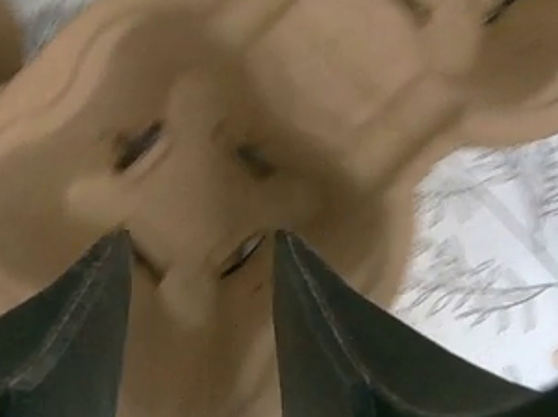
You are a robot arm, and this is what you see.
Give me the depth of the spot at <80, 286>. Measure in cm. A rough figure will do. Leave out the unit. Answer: 11
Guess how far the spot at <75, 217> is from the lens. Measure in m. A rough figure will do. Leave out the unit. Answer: 0.21
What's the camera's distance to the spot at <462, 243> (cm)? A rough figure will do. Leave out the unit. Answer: 25
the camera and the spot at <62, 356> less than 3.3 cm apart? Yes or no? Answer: No.
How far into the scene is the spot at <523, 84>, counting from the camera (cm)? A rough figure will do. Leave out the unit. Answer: 18
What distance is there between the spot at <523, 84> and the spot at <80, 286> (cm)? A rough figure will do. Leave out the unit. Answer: 12
